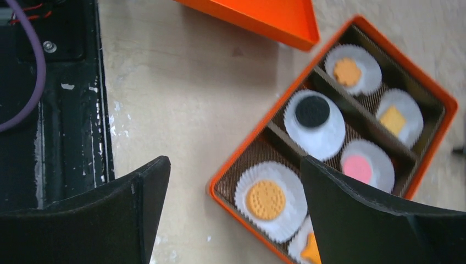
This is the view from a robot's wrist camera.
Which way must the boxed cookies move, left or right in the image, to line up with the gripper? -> Left
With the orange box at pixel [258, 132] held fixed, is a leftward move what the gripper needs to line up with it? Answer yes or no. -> No
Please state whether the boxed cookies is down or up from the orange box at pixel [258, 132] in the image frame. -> Down
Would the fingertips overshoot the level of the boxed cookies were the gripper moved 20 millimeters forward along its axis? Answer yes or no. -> No
